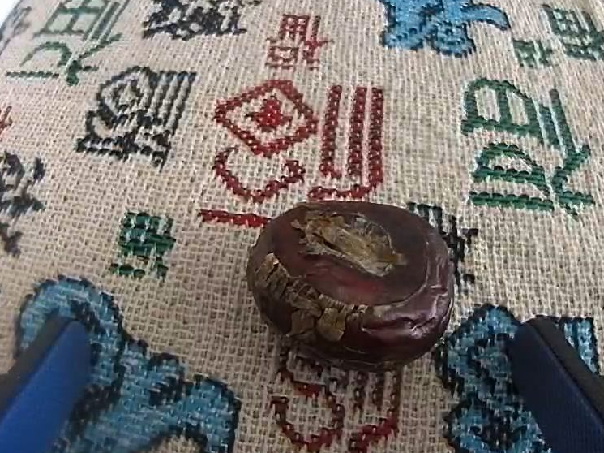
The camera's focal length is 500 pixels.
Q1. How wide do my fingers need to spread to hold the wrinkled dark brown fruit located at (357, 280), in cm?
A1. 4.2 cm

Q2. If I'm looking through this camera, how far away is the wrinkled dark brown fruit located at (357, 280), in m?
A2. 0.094 m

